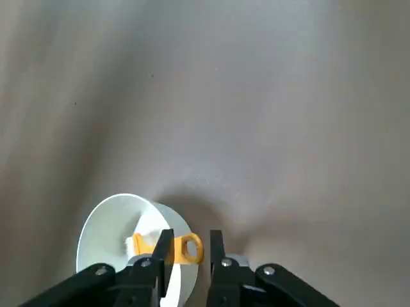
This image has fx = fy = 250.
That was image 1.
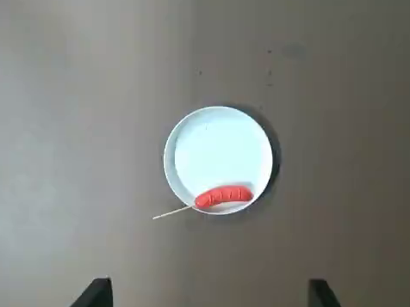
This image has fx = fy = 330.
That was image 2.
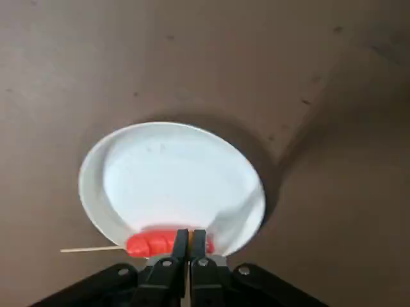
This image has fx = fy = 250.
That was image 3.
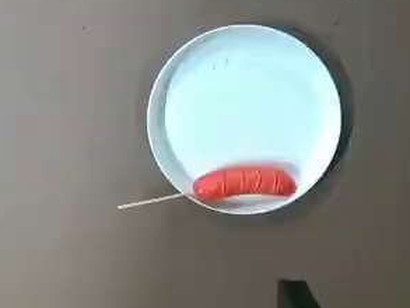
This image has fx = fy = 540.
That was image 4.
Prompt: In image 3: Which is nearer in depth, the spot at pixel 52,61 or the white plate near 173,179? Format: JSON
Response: {"result": "spot at pixel 52,61"}

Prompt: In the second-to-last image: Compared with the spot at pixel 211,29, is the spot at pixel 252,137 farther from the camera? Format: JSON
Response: {"result": true}

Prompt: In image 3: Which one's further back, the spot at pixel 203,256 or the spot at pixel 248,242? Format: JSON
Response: {"result": "spot at pixel 248,242"}

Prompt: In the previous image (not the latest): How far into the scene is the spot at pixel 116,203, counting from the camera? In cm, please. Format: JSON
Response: {"result_cm": 27.5}

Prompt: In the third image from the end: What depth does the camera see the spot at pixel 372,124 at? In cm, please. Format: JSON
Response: {"result_cm": 55.5}

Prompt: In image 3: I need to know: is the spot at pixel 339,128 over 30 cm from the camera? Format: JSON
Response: {"result": false}

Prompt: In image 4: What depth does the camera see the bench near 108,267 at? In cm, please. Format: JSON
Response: {"result_cm": 57.6}

